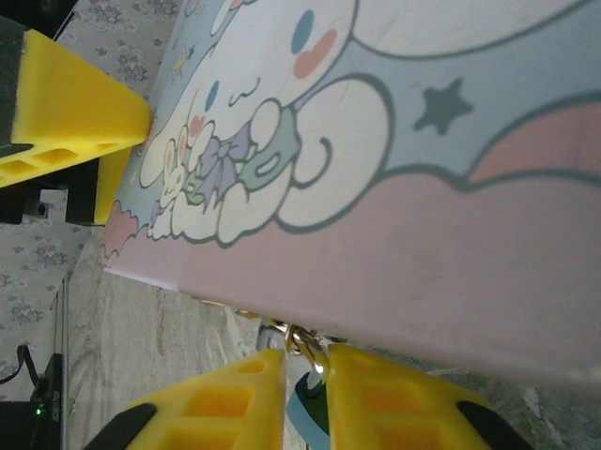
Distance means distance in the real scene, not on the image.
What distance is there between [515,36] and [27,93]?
12.0cm

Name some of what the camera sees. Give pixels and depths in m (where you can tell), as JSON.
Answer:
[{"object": "tin", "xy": [423, 235], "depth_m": 0.036}, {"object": "padlock", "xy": [307, 389]}]

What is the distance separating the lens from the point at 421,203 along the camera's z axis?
3.7cm

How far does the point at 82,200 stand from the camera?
19.3cm

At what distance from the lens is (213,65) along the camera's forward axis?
96 mm

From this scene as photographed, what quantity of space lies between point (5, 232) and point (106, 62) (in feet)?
1.00

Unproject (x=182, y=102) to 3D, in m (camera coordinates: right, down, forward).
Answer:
(-0.036, -0.037, 0.110)

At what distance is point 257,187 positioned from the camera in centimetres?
6.1

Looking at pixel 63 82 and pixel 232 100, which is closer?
pixel 232 100

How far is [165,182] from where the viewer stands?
0.10 m

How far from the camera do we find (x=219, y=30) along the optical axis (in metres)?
0.10

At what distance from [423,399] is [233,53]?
0.277ft

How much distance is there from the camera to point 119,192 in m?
0.14

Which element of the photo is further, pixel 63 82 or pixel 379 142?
pixel 63 82

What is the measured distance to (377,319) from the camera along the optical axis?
3.7 centimetres

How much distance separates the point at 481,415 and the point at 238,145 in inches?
2.50

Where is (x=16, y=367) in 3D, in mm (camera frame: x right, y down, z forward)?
(-496, 248, 630)

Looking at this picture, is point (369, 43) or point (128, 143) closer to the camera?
point (369, 43)
